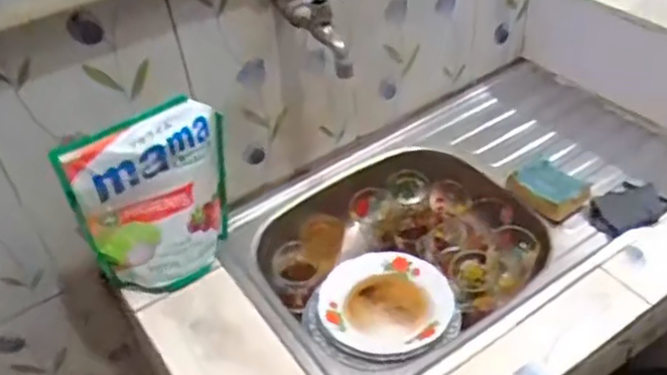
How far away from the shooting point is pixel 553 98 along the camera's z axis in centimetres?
120.6

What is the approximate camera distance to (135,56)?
0.83m

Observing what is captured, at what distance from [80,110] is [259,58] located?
0.755 feet

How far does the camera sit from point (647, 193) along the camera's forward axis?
0.97 metres

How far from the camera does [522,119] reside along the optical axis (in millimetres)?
1178

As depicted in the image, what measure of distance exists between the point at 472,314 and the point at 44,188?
22.49 inches

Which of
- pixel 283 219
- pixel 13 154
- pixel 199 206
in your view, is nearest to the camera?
pixel 13 154

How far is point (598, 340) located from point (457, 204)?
0.30 m

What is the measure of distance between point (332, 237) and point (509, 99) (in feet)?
1.35

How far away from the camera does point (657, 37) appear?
99.9 cm

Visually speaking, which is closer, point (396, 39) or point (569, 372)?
point (569, 372)

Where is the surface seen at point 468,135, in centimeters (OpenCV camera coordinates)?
(22.3, -8.6, 114.6)

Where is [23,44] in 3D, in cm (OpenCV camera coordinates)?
(-33.2, -15.3, 73.8)

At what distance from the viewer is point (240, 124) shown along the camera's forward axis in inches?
38.25

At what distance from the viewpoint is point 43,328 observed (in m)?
0.96

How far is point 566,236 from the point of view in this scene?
93.9cm

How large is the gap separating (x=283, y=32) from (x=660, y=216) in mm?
570

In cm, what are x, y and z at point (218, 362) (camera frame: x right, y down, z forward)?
(-13.9, 21.0, 83.0)

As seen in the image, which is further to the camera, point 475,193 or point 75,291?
point 475,193

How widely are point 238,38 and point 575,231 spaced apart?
0.52 meters

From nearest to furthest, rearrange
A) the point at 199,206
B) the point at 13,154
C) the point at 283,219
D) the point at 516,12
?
the point at 13,154 < the point at 199,206 < the point at 283,219 < the point at 516,12

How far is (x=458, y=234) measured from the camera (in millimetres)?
1028
